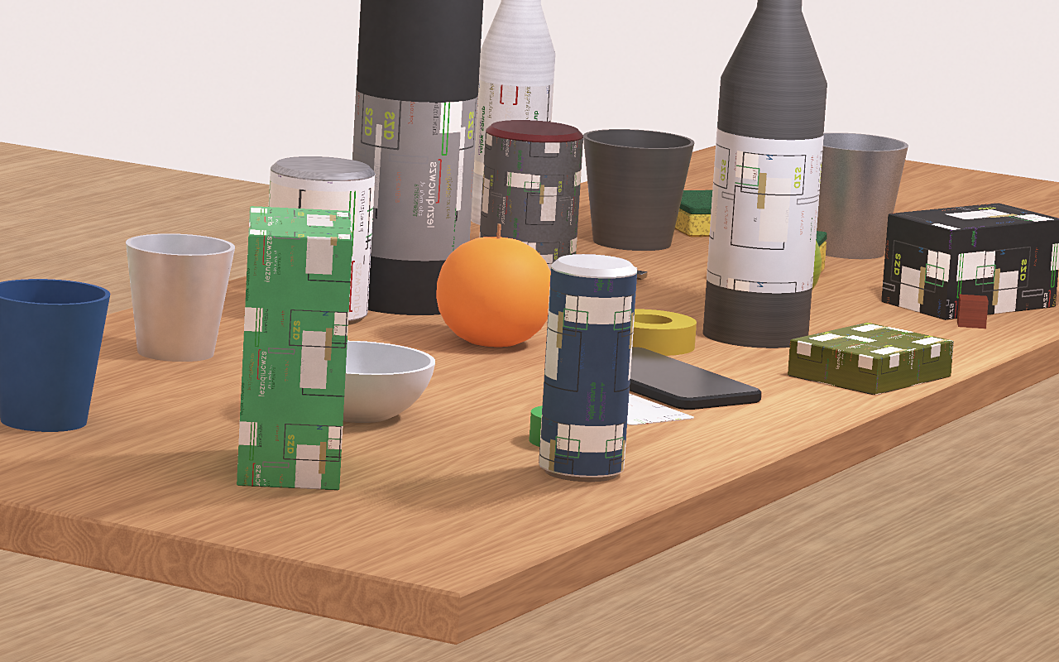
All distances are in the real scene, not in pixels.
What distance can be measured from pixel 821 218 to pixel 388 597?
1.079 m

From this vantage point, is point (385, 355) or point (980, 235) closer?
point (385, 355)

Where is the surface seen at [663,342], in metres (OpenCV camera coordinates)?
(0.093, 0.008, 3.099)

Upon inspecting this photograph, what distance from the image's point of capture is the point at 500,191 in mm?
3328

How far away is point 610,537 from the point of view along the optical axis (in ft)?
8.607

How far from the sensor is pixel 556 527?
262.0 centimetres

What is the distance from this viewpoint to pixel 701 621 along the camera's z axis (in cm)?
571.0

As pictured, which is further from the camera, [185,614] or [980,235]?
[185,614]

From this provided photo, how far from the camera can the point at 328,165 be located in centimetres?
313.7

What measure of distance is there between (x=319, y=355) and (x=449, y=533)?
145 millimetres

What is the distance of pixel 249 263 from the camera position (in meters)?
2.642

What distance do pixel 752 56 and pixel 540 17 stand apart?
426 mm

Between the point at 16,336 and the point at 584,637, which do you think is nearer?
the point at 16,336

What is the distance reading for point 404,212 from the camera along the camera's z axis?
316.8 cm

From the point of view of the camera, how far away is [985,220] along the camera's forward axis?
10.867 feet

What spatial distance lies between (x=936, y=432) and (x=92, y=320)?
4173mm

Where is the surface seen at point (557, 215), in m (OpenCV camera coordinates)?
(0.021, -0.087, 3.330)

